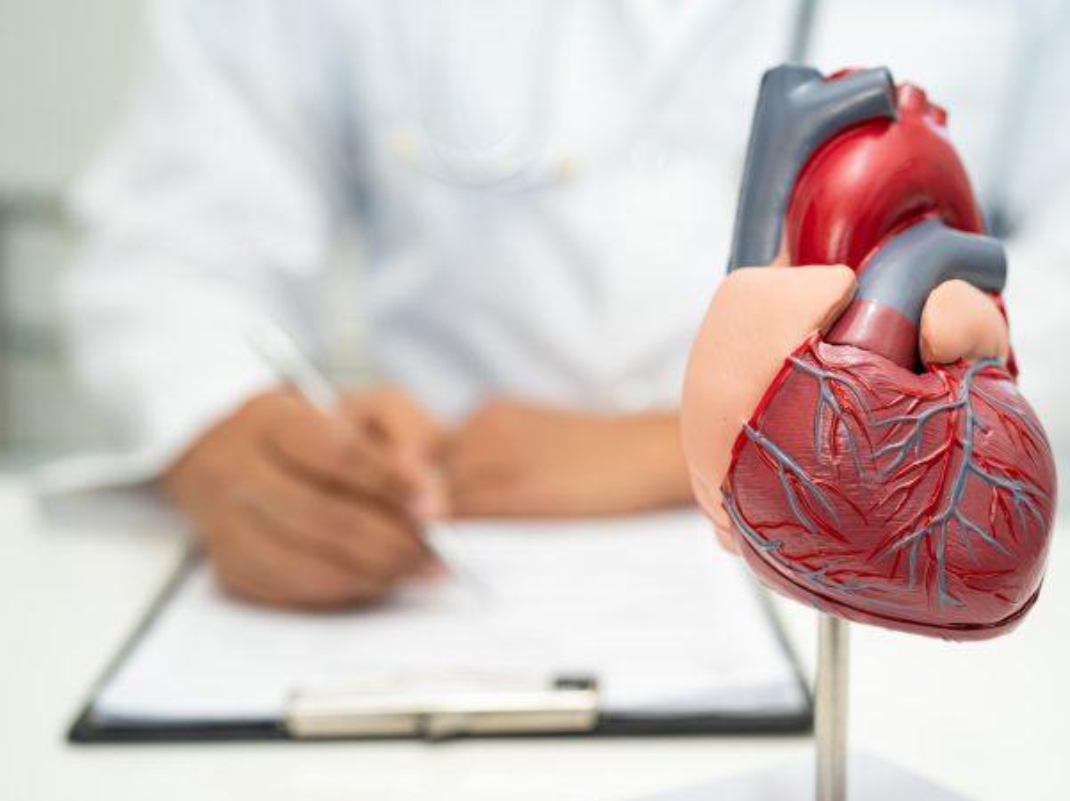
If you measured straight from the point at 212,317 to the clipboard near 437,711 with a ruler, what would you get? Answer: The actual distance between the point at 212,317 and the clipboard near 437,711 is close to 35.1 centimeters.
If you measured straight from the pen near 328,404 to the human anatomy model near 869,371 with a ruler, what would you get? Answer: The actual distance between the pen near 328,404 and the human anatomy model near 869,371 is close to 34.1 centimeters.
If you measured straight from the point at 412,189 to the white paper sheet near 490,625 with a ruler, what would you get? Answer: The actual distance between the point at 412,189 and the white paper sheet near 490,625 is close to 33.7 centimeters.
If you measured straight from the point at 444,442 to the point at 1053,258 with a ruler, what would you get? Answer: The actual distance between the point at 444,442 and the point at 1053,258 is close to 28.3 centimeters.
